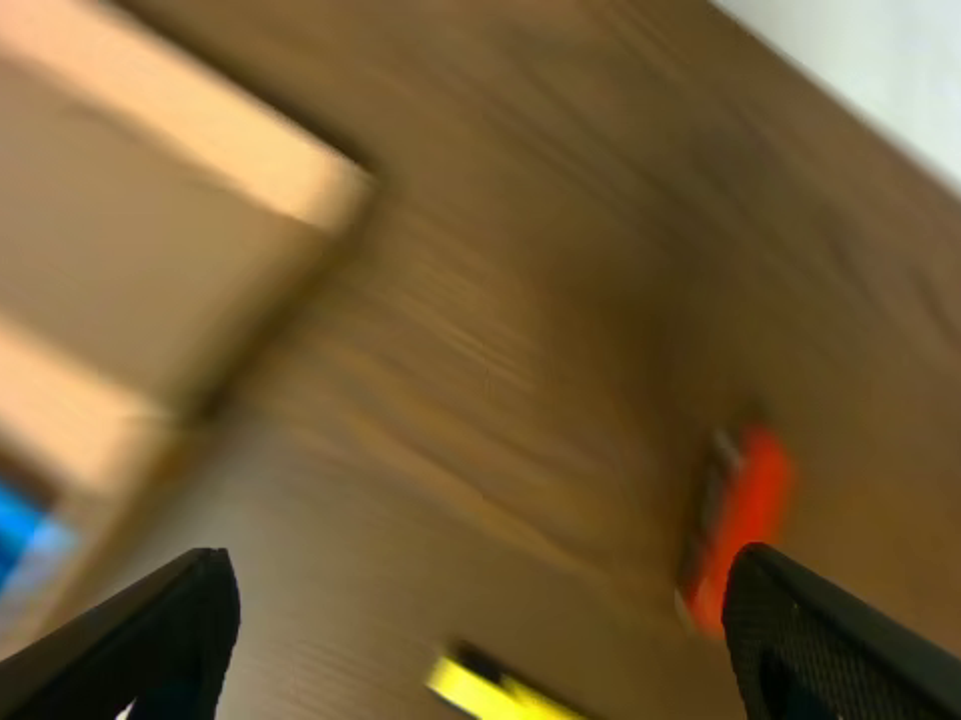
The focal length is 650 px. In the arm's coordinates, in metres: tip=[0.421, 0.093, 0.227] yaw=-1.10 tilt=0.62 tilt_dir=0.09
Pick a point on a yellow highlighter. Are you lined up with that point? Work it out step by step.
Yellow highlighter: at (475, 683)
Where the gripper would land if lowered vertically: (358, 490)
Gap right in the image ~ 0.058 m
Gap up in the image ~ -0.091 m
Image right, in the arm's axes = (cos(yaw), sin(yaw)) = (cos(-1.10), sin(-1.10)) = (0.454, -0.891)
Image up, in the arm's axes = (-sin(yaw), cos(yaw)) = (0.891, 0.454)
Move = gap right * image right + gap up * image up = 0.058 * (0.454, -0.891) + (-0.091) * (0.891, 0.454) = (-0.055, -0.093) m
New position = tip + move = (0.421, 0.093) + (-0.055, -0.093) = (0.366, 0.000) m
Length of the move = sqrt((-0.055)**2 + (-0.093)**2) = 0.108 m
Lined up (within 0.02 m)? 0.108 >= 0.02, so no
